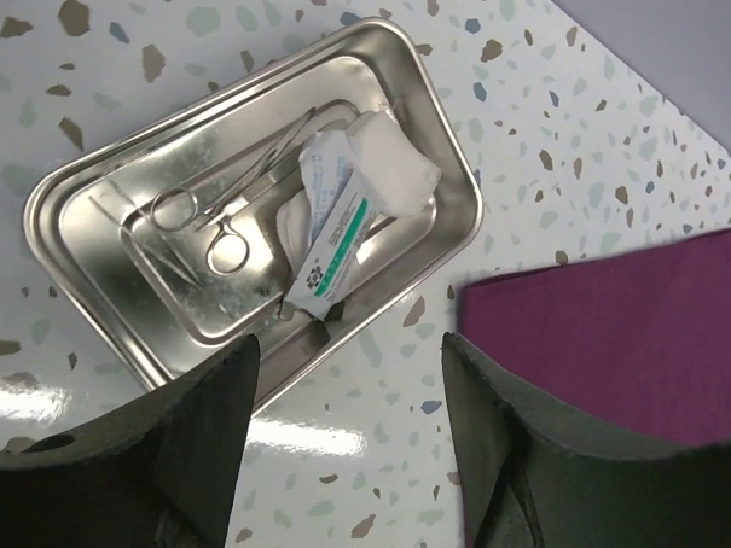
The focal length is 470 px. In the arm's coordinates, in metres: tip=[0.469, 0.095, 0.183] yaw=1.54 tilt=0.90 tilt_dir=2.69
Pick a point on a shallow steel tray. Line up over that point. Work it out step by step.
Shallow steel tray: at (164, 325)
Spot straight below the gripper: (239, 289)
Offset right in the image: about -0.043 m
Offset up in the image: about -0.019 m
Image right, in the arm's axes = (cos(yaw), sin(yaw)) = (cos(1.54), sin(1.54)) = (0.031, 1.000)
Image up, in the arm's axes = (-sin(yaw), cos(yaw)) = (-1.000, 0.031)
Move = offset right * image right + offset up * image up = -0.043 * (0.031, 1.000) + (-0.019) * (-1.000, 0.031) = (0.018, -0.044) m
Goal = tip + move = (0.469, 0.095) + (0.018, -0.044) = (0.487, 0.051) m
Distance to move = sqrt(0.018^2 + (-0.044)^2) = 0.048 m
Already lined up (within 0.02 m)? 0.048 >= 0.02, so no
